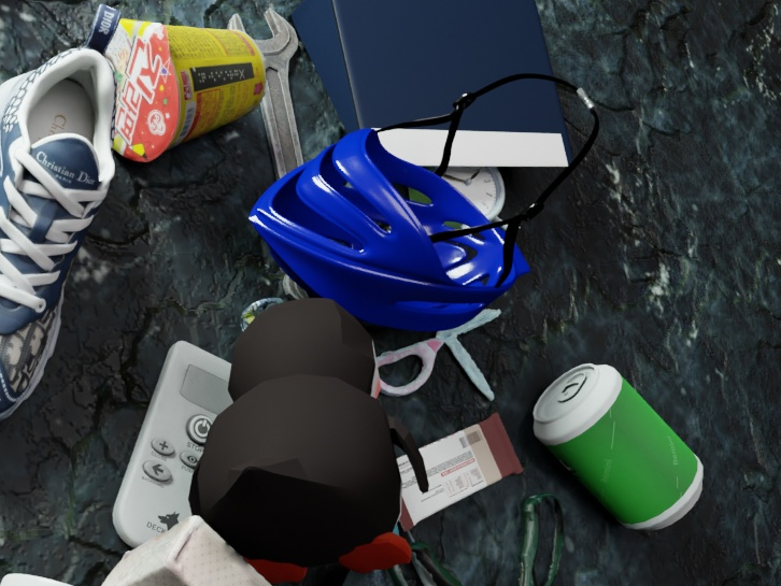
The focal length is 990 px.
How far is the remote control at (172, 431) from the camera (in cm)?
69.1
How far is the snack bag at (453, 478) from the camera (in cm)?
80.0
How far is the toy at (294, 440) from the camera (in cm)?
65.1
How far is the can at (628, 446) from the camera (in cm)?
85.6
